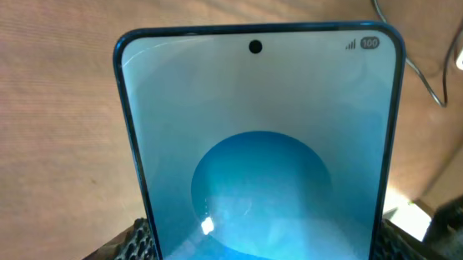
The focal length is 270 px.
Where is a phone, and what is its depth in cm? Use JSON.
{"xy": [260, 102], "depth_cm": 7.7}
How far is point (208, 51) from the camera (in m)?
0.071
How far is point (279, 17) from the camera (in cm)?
22.3
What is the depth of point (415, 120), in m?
0.485
